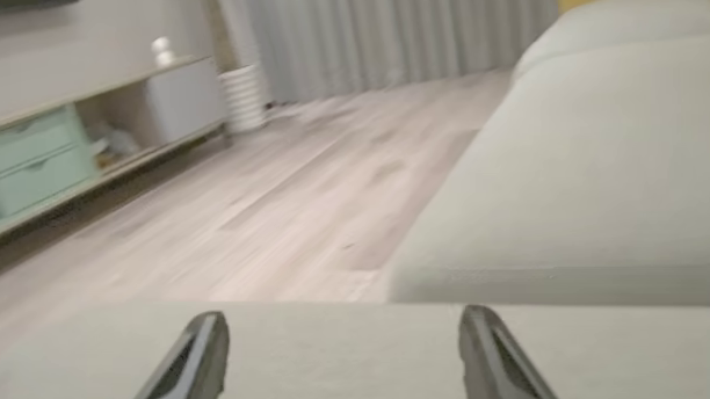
So is point (523, 109) further from the camera than 4.4 feet, would you say? Return a boolean.
False
From the camera, how far is point (432, 150)? (Unit: feet) Answer in a sentence.
It's about 7.5 feet away.
Along the viewing direction, how far away is point (40, 280)? (Unit: feet) Tell me briefly.
Somewhere near 6.2 feet.
From where this photo was taken, how far away is point (346, 88)? (Unit: feet) Answer in a sentence.
That's 13.4 feet.
Measured from the camera, is point (98, 345) farther than point (493, 33)? Return a boolean.
False
What's the camera depth reading for point (102, 327)? (Unit: feet) Tell me briefly.
Around 1.8 feet.
Please estimate how far point (102, 327) lies from point (346, 88). (Unit: feet) Tell me briefly.
12.0 feet
